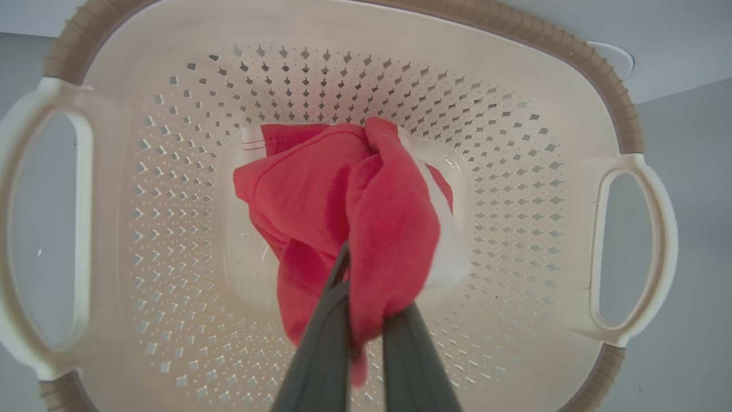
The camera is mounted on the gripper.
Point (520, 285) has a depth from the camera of 18.6 centimeters.
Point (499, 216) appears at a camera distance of 19.7 centimeters.
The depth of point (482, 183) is 20.8 centimeters.
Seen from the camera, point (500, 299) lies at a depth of 19.2 centimeters.
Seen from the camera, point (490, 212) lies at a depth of 20.2 centimeters.
